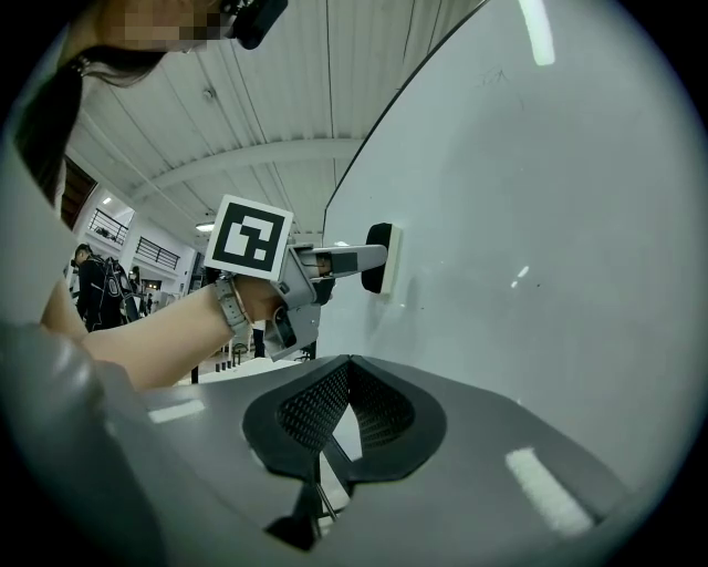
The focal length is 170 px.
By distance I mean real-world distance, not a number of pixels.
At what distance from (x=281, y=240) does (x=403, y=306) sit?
0.171 m

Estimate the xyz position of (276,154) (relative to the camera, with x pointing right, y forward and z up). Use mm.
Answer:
(-737, 1255, 1178)

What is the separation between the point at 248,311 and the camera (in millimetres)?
148

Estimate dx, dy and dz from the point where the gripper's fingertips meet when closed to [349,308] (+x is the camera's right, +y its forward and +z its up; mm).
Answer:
(-7, 271, -10)

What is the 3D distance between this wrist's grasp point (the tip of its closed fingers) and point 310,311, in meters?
0.088

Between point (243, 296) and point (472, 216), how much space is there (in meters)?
0.240

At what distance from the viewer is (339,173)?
167.9 centimetres

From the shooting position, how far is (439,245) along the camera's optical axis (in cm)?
17.8

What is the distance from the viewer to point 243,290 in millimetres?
146

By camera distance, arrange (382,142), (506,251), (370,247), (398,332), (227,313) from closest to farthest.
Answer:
1. (506,251)
2. (227,313)
3. (370,247)
4. (398,332)
5. (382,142)

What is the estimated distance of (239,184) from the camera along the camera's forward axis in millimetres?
1702

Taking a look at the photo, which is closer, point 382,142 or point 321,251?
point 321,251

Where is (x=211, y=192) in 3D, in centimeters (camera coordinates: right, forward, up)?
(-199.2, 173.7, 123.3)

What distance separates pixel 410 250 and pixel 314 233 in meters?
2.960

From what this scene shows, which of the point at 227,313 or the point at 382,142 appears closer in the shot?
the point at 227,313

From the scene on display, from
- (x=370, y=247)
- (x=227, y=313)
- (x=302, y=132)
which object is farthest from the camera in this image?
(x=302, y=132)

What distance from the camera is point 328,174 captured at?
169.9 cm

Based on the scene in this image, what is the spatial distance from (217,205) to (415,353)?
122.13 inches

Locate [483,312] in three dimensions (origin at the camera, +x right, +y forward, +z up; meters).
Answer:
(0.114, 0.126, -0.029)

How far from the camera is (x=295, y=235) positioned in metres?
2.958

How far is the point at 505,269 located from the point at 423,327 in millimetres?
108

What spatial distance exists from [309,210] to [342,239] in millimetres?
2176

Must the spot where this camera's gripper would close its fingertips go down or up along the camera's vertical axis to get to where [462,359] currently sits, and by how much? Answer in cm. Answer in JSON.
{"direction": "down", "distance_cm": 2.2}

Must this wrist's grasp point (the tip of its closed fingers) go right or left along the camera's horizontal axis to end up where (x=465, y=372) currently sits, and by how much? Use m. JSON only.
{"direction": "right", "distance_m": 0.112}

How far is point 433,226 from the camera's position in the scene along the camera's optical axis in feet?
0.620

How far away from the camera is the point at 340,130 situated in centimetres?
118.7

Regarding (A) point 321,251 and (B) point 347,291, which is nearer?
(A) point 321,251
